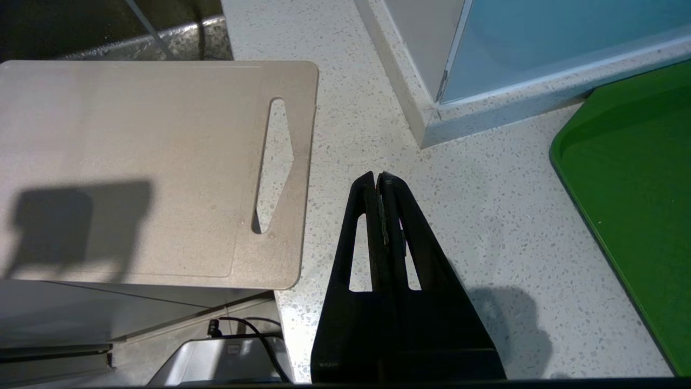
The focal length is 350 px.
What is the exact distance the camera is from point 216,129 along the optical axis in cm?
39.4

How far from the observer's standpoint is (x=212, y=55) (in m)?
0.724

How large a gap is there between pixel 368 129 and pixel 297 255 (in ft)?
0.516

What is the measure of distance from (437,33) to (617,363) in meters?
0.319

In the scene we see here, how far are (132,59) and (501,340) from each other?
83.9 centimetres

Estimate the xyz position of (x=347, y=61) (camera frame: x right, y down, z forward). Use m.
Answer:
(0.000, -0.163, 0.421)

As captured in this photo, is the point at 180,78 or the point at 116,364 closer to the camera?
the point at 180,78

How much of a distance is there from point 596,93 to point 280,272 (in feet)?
1.224

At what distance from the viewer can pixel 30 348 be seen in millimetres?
833

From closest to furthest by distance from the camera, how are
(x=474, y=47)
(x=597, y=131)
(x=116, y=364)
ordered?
(x=474, y=47), (x=597, y=131), (x=116, y=364)

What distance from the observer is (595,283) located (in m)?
0.321

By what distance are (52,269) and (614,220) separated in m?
0.561

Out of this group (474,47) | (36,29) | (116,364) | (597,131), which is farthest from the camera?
(116,364)

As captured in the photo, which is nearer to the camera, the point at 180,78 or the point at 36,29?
the point at 180,78

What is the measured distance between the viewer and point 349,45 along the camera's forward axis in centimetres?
43.0

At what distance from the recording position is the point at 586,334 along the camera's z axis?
0.999 feet

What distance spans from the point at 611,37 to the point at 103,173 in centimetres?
53.1

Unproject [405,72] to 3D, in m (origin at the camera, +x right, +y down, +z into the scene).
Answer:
(0.059, -0.126, 0.354)

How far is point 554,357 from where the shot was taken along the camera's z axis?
297 millimetres

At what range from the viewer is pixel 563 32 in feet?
0.955

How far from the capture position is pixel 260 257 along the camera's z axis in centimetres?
34.0

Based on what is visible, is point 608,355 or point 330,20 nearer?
point 608,355

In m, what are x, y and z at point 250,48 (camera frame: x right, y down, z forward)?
(-0.122, -0.187, 0.438)
